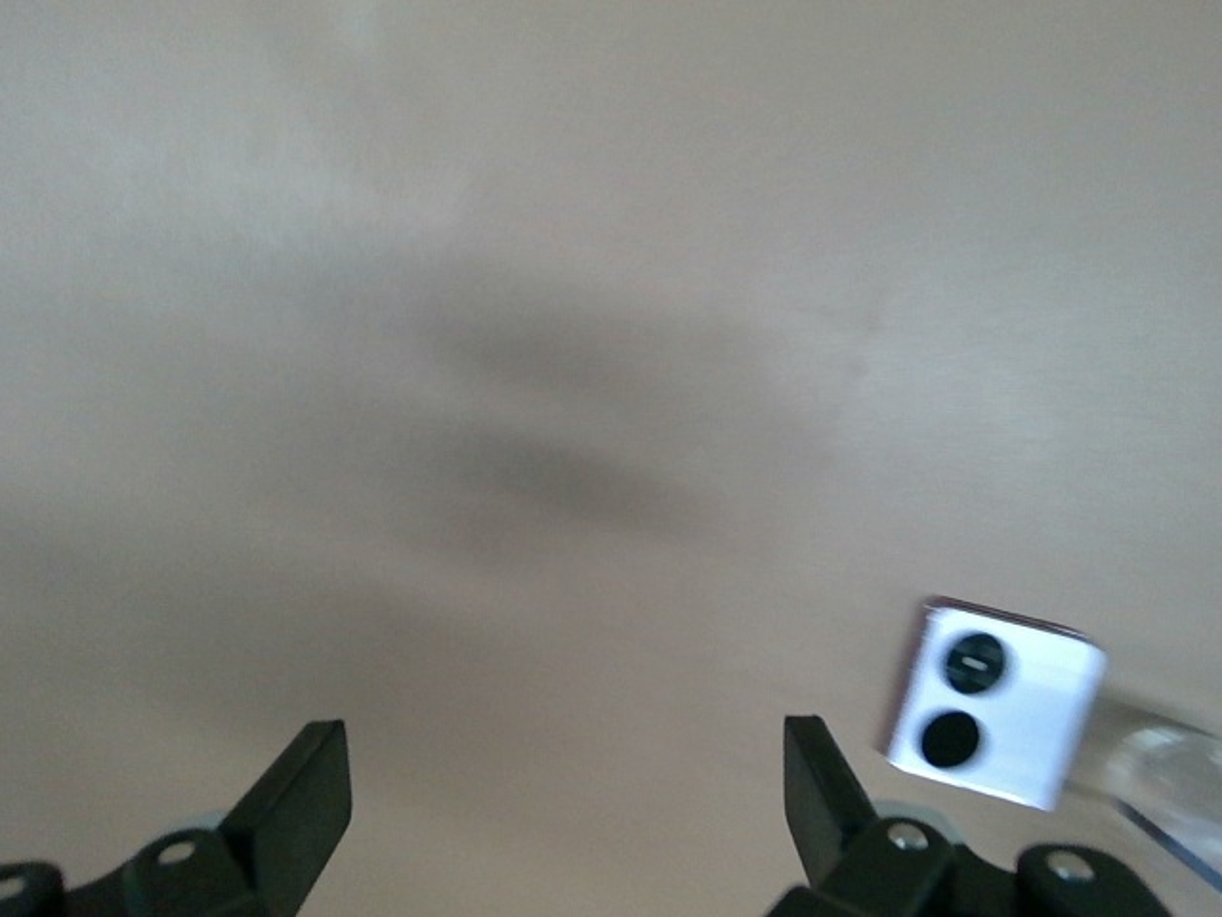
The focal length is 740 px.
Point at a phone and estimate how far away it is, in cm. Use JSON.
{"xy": [991, 730], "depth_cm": 35.2}
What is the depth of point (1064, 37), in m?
0.31
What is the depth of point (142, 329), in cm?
39.9
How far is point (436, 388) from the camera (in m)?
0.38
